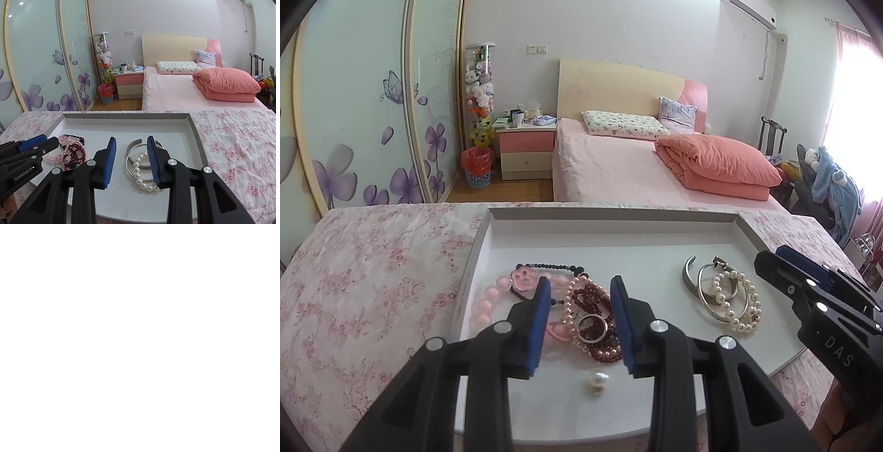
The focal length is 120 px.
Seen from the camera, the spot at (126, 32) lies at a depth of 172 cm.
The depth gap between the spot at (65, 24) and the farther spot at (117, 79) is 83 cm.
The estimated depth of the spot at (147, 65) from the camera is 193 cm.
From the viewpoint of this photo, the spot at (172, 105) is 92 cm away.
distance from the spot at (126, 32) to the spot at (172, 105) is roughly 161 cm
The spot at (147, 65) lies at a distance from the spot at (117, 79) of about 57 cm.
